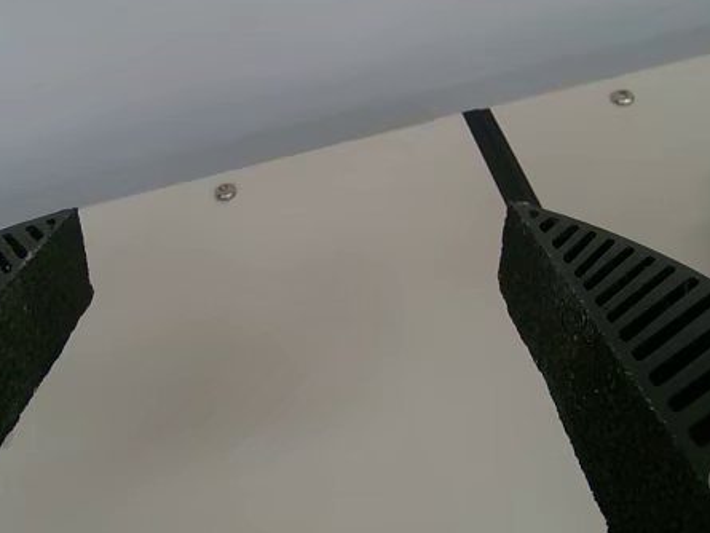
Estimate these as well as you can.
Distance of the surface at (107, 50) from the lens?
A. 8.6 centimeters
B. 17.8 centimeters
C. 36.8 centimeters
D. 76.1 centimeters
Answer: C.
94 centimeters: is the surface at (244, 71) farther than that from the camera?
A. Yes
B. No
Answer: B.
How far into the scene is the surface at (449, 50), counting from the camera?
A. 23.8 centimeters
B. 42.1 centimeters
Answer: B.
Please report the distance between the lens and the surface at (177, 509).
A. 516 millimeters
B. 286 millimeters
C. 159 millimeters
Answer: B.
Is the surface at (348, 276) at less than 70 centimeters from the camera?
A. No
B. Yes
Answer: B.
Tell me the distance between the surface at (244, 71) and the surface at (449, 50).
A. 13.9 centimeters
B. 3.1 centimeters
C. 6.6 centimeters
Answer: A.
